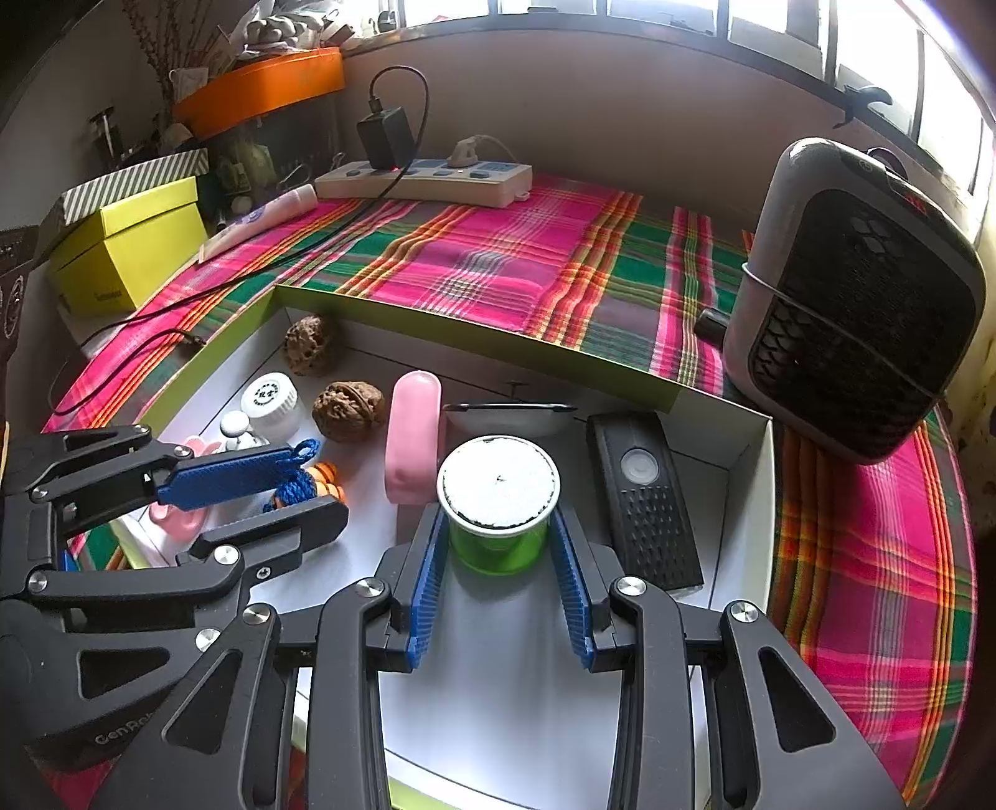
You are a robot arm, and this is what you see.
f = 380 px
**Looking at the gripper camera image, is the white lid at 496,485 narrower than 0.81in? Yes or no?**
No

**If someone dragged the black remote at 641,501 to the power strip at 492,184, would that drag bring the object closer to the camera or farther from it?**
Farther

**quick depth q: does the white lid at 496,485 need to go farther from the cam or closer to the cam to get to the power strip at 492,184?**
Farther

